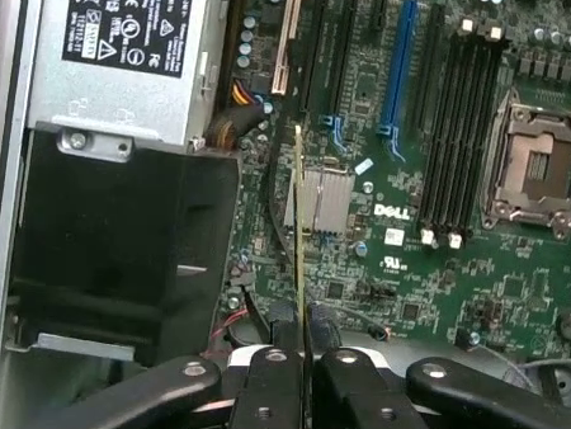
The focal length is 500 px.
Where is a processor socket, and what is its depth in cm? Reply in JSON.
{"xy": [536, 178], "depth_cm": 36.5}
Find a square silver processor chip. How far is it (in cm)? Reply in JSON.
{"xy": [326, 188], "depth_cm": 35.4}
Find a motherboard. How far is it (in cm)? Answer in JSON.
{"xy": [448, 79], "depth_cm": 35.7}
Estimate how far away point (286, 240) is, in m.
0.357
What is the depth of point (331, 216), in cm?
35.4
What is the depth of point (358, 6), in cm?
35.5
